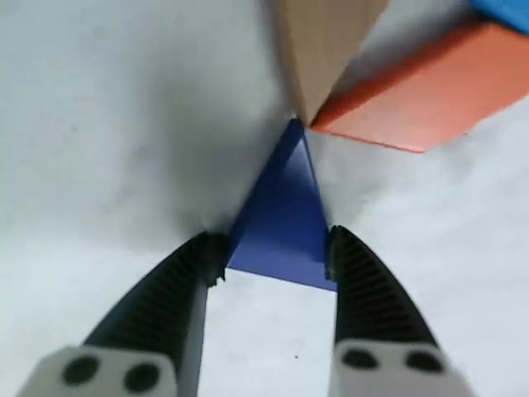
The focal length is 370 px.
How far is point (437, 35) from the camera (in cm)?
10.6
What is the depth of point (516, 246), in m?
0.160
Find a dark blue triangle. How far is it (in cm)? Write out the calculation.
Position in the image: (281, 217)
Endpoints: (237, 216), (322, 203)
Apparent size = √((322 − 237)² + (216 − 203)²) = 86 px
True size ≈ 2.8 cm
Depth = focal length × true size / apparent size = 370 × 2.8 / 86 = 12.0 cm
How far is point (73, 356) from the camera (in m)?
0.075
